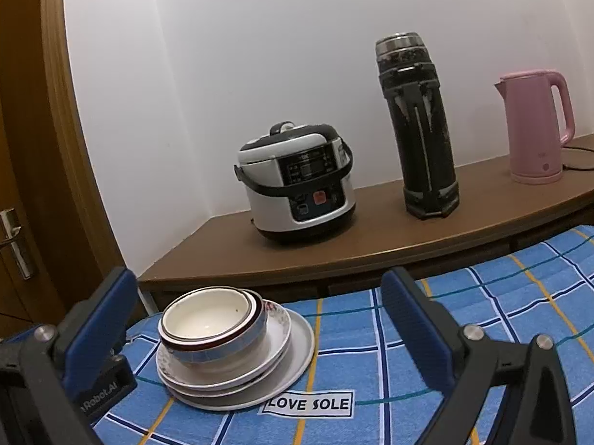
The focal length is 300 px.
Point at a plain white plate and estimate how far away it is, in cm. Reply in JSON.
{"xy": [286, 373], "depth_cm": 28.6}
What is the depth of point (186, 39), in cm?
81.8
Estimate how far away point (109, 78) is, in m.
0.580
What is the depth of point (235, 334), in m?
0.267
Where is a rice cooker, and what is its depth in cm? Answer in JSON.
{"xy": [294, 172], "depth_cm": 49.7}
